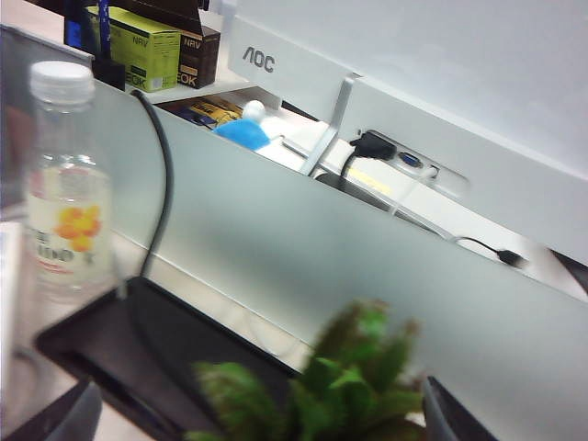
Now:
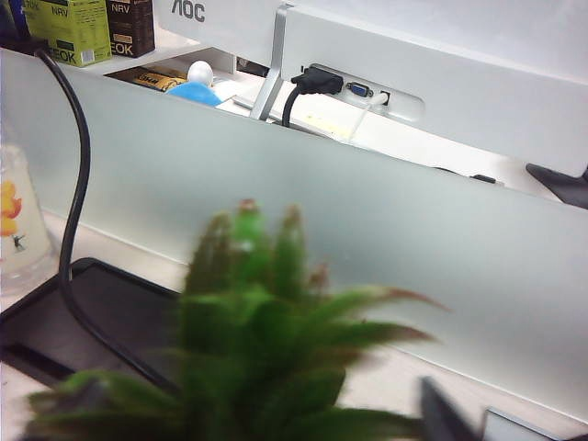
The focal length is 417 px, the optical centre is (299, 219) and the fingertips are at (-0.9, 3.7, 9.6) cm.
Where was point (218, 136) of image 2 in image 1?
[283, 190]
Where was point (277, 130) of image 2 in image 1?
[336, 195]
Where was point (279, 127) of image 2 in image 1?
[338, 191]
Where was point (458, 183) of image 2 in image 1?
[494, 268]
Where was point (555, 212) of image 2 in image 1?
[570, 305]
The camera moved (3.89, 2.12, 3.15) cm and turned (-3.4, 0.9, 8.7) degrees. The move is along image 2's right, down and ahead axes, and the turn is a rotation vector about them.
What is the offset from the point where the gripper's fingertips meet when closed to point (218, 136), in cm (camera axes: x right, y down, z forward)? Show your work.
In image 1: (283, 190)
Lens distortion: small
Without the rotation = (283, 190) rotated by (3.4, -0.9, -8.7) degrees = (270, 168)
Parallax in x = 270 - 218 = 52 px
Pixels from centre = 270 - 299 = -29 px
Depth = (focal length × move right - pixels from centre × move ahead) / parallax = (417 × 3.89 - (-29) × 3.15) / 52 = (1622.13 - (-91.35)) / 52 = 1713.48 / 52 = 33.0 cm
Right of the camera = (x - centre x) × depth / focal length = (218 - 299) × 33.0 / 417 = -6.4 cm
Down from the camera = (y - centre y) × depth / focal length = (136 - 219) × 33.0 / 417 = -6.6 cm
Offset = (right, down, depth) - fingertips = (-6.4, -6.6, 33.0) - (-0.9, 3.7, 9.6) = (-5.5, -10.3, 23.4) cm
Would the fingertips close on that exact spot? no
